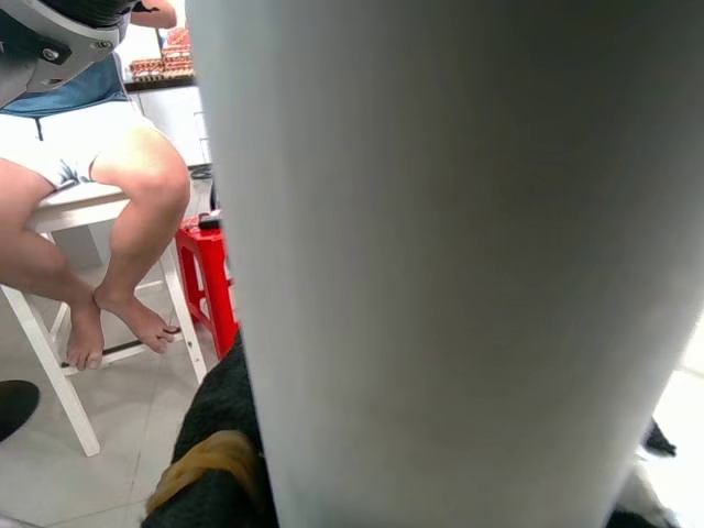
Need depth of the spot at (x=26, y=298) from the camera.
88.3cm
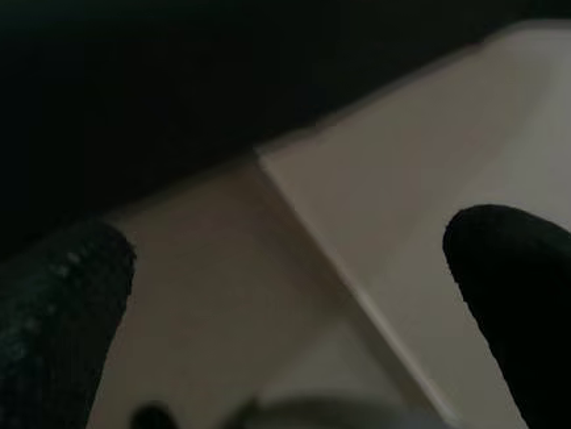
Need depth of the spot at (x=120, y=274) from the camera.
9.3cm
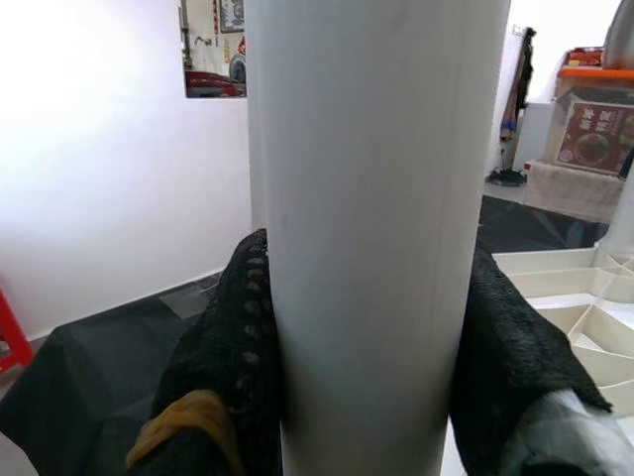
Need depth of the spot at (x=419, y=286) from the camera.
5.6cm
